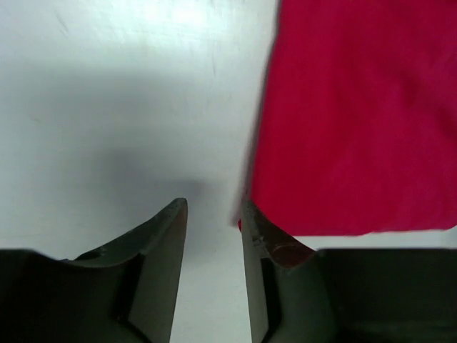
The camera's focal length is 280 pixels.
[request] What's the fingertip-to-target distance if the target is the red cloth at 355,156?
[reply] About 12.1 cm.
